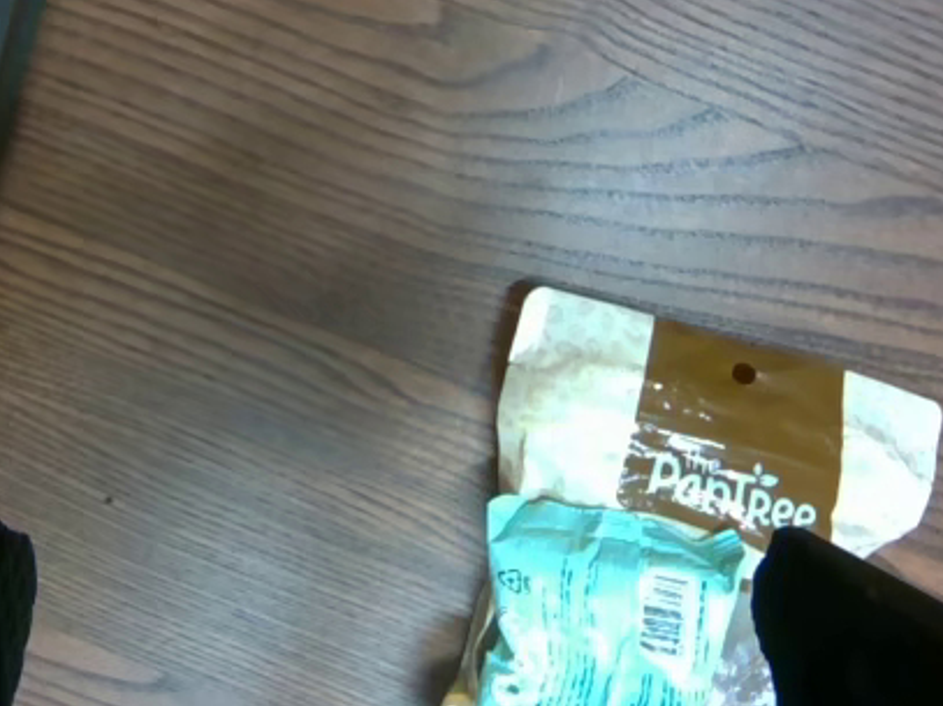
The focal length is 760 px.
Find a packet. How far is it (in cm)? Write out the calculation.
Pixel: (615, 586)
Opposite edges: (497, 602), (728, 614)
Size in the image = sqrt((728 - 497)**2 + (614 - 602)**2) = 231 px
Physical size ~ 7.2 cm
Depth = focal length * physical size / size in the image = 760 * 7.2 / 231 = 23.7 cm
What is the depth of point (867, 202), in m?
0.26
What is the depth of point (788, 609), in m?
0.09
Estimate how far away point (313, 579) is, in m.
0.29
